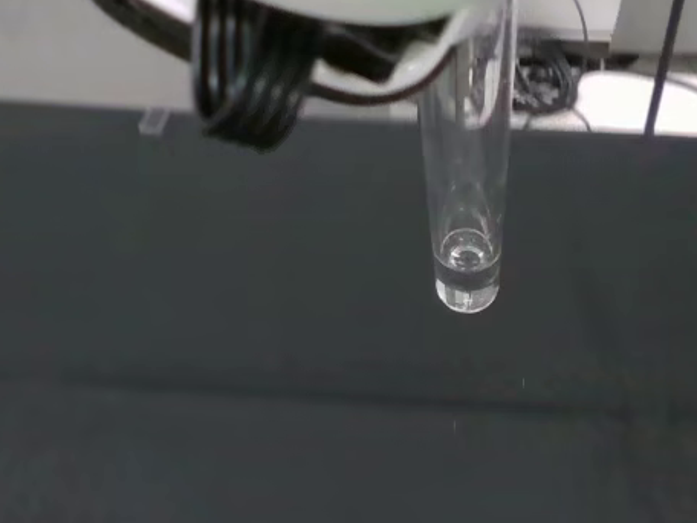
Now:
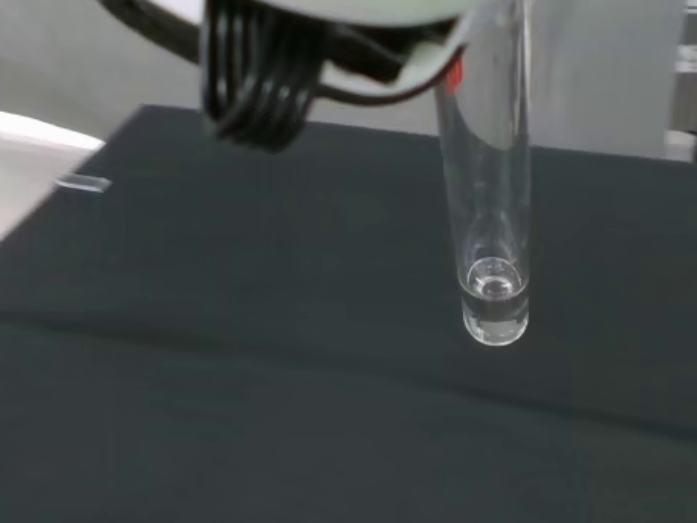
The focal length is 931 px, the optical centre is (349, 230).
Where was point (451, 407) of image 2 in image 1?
[110, 410]
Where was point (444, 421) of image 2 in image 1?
[100, 427]
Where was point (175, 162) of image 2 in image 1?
out of view
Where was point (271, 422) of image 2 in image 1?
out of view
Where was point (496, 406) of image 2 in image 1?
[160, 402]
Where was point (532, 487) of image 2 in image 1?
[195, 484]
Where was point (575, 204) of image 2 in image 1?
[257, 180]
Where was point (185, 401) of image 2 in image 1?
out of view
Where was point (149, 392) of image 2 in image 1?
out of view
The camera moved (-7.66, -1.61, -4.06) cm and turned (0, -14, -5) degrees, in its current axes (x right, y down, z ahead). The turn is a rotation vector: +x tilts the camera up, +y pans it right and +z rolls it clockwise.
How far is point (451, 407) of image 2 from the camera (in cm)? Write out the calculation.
Match in image 1: (110, 410)
Lens distortion: small
Without the rotation = (110, 410) rotated by (0, 14, 5) degrees = (328, 393)
Disparity in x = 328 - 451 = -123 px
Pixels from centre = 328 - 349 = -21 px
Depth = (focal length * move right - pixels from centre * move ahead) / disparity = (931 * (-7.66) - (-21) * (-4.06)) / (-123) = (-7131.46 - 85.26) / (-123) = -7216.72 / (-123) = 58.7 cm
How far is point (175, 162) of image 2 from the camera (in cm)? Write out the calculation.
Match in image 1: out of view, so can't triangulate
Estimated depth: about 86.3 cm
